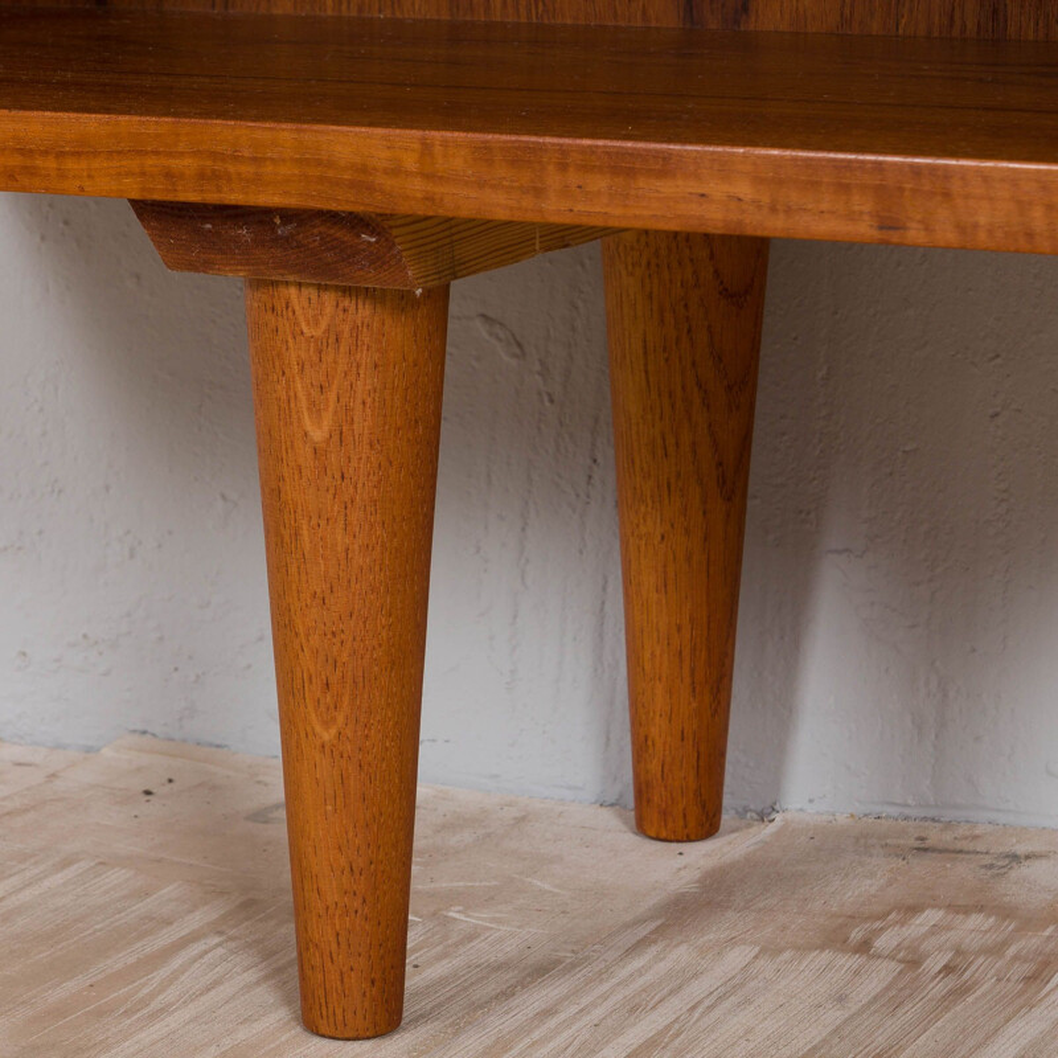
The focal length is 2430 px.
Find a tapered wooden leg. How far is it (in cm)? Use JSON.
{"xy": [347, 614], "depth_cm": 58.6}
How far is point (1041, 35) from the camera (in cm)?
66.8
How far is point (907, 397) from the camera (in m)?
0.770
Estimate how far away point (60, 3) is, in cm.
76.4
